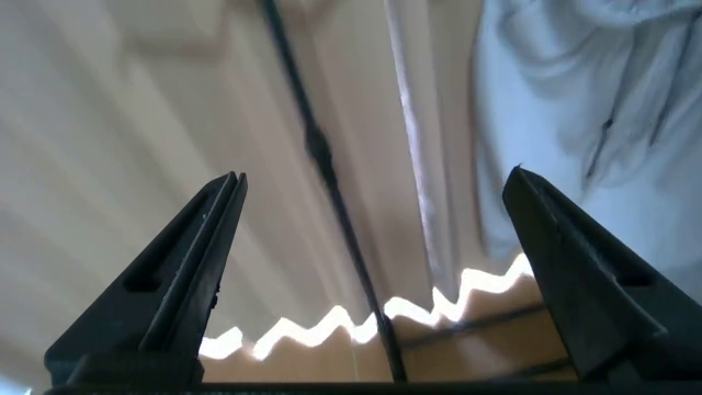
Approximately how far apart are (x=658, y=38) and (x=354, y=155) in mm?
501

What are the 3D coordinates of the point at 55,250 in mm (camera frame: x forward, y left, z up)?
(823, 662, -117)

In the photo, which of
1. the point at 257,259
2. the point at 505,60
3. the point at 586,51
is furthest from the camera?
the point at 257,259

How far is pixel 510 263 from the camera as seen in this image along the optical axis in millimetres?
1100

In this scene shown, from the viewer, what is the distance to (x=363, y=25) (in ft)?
1.823

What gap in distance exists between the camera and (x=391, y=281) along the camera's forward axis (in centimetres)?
109.3

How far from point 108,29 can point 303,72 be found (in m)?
0.288

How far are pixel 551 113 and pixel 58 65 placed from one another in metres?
0.792

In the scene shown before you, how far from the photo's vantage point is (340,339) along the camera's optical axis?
1.160 metres

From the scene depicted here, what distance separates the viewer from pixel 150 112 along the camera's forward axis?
0.603 meters

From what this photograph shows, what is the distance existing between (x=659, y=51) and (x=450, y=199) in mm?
474

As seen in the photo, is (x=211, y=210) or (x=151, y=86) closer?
(x=211, y=210)

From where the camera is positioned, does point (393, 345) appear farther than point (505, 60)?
Yes

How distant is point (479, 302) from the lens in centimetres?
111.6

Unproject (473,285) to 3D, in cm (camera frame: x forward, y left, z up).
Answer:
(115.3, -41.7, -27.9)

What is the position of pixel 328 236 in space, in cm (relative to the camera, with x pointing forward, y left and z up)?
(86.7, 3.8, -8.9)

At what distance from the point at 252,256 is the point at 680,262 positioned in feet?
2.674

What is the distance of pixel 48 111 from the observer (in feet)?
1.917

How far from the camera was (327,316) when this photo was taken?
117.5 cm

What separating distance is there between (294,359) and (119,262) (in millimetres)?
602

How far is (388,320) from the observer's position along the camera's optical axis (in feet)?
3.776

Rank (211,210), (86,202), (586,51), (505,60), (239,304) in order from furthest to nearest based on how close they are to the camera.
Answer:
1. (239,304)
2. (86,202)
3. (505,60)
4. (586,51)
5. (211,210)

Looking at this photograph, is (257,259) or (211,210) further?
(257,259)
